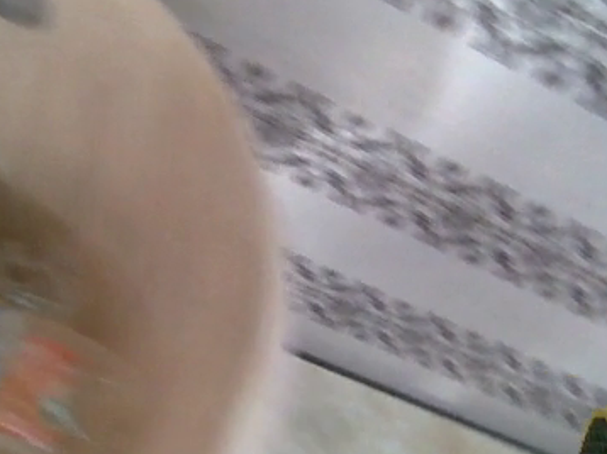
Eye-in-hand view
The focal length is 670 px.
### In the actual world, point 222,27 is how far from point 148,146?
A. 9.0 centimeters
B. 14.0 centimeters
A. 9.0 centimeters

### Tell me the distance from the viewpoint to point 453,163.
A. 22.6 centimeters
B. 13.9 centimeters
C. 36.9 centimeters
C. 36.9 centimeters

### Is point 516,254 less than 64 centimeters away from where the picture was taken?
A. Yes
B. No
A. Yes

